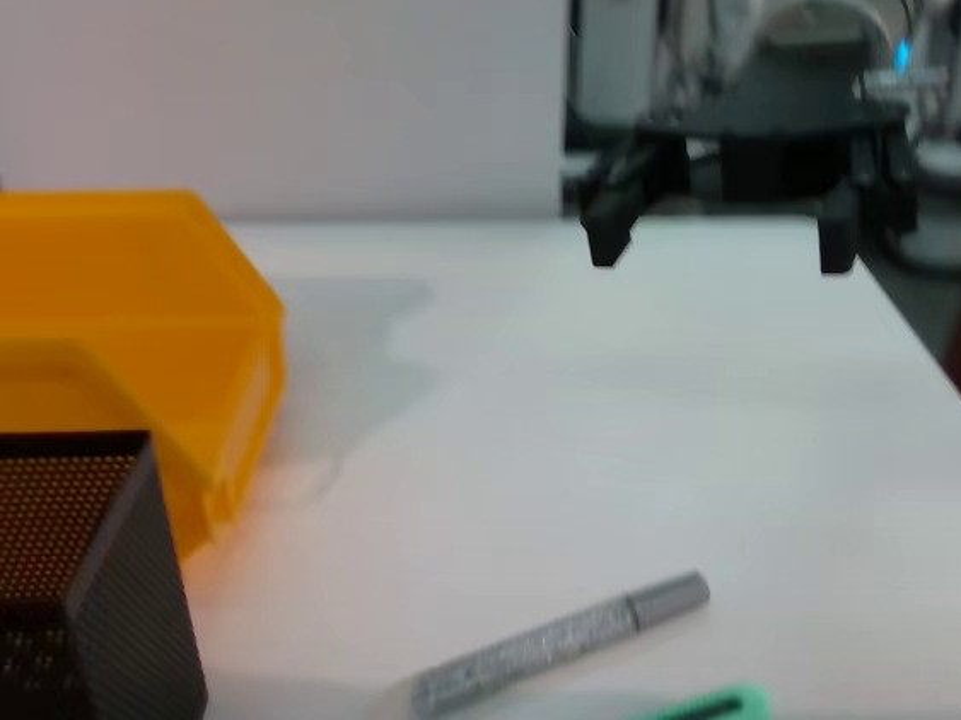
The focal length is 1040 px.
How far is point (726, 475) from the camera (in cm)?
46.3
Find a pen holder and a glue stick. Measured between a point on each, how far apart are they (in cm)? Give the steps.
Pen holder: at (86, 586), depth ≈ 25.3 cm
Glue stick: at (564, 640), depth ≈ 35.9 cm
Gap in the image plane ≈ 12.7 cm
Depth gap = 35.9 − 25.3 = 10.6 cm
Total distance = √(gap in the image plane² + depth gap²) = √(12.7² + 10.6²) = 16.5 cm
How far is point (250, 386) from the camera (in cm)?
42.6
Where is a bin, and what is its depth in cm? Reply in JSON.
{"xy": [139, 330], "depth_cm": 46.3}
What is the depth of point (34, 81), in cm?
69.5
